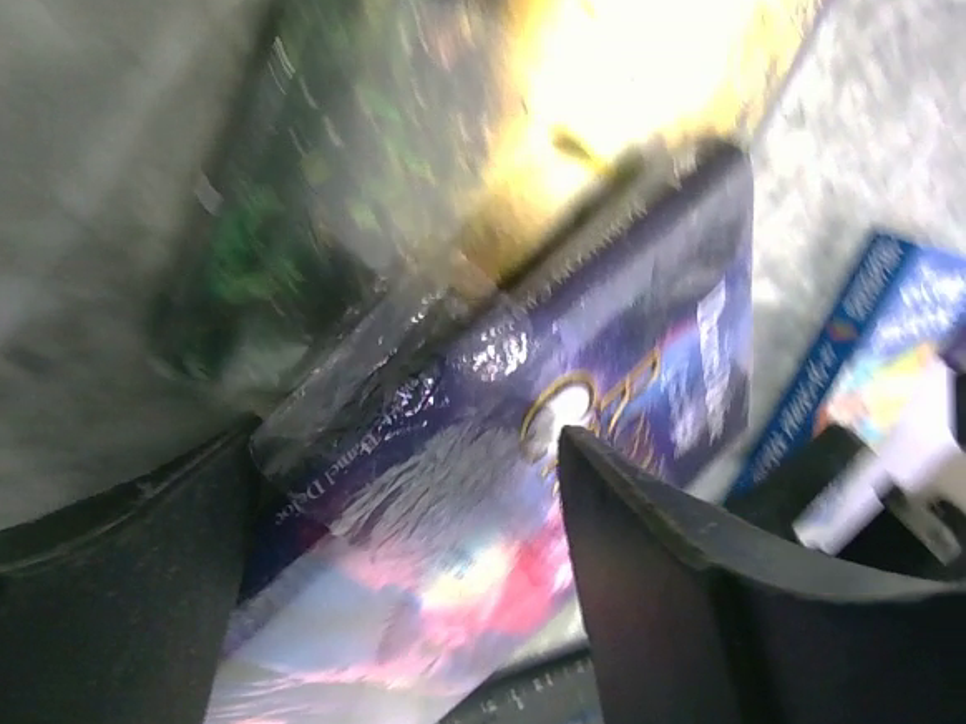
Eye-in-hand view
Ranking the objects by how close they appear to the image's bottom edge, closest first, does the dark purple galaxy book at (601, 337) rank above the green-gold book at (402, 105)?
Answer: Yes.
Reading the scene right to left like a line of text, which comes first, the blue Treehouse book at (883, 321) or the green-gold book at (402, 105)?
Answer: The blue Treehouse book.
If this photo were flipped upside down, would the blue Treehouse book at (883, 321) appear below the green-gold book at (402, 105)?
Answer: No.
Working right-to-left across the frame, which of the dark purple galaxy book at (601, 337) and the blue Treehouse book at (883, 321) gets handled last, the dark purple galaxy book at (601, 337) or the blue Treehouse book at (883, 321)?
Answer: The dark purple galaxy book.
Suppose the dark purple galaxy book at (601, 337) gets towed away from the green-gold book at (402, 105). Which side of the dark purple galaxy book at (601, 337) is at the back, left or right?
Answer: Left.
Would the lens need a shorter focus distance for the blue Treehouse book at (883, 321) than for the green-gold book at (402, 105)?
Answer: No.
